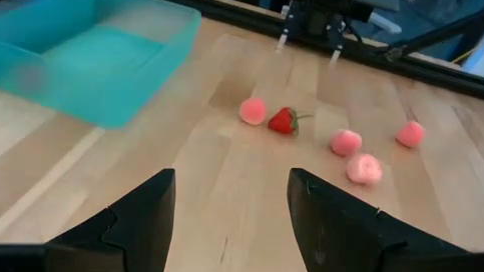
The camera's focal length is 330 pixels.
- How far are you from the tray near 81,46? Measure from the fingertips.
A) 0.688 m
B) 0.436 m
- B
